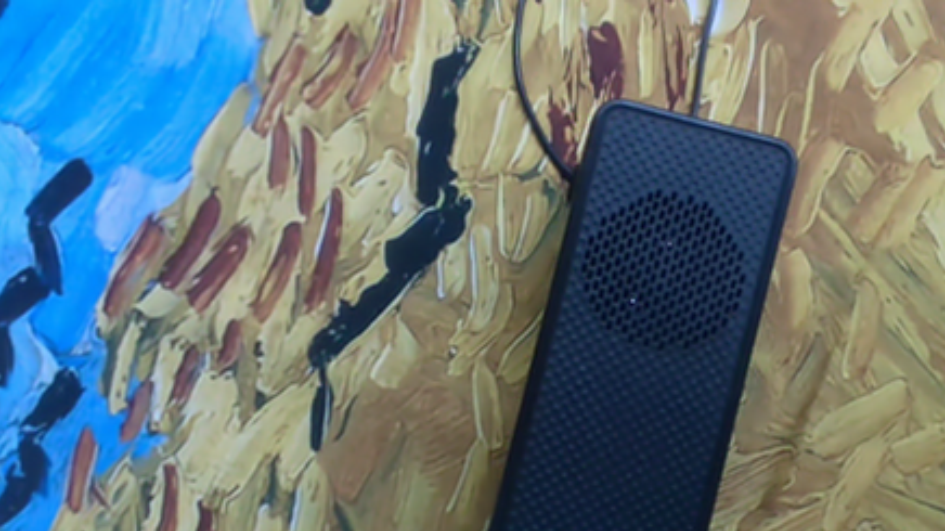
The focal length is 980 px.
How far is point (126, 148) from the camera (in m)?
0.302
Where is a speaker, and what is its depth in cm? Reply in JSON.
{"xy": [681, 180], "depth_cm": 26.8}
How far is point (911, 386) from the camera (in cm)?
33.0
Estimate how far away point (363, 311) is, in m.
0.310
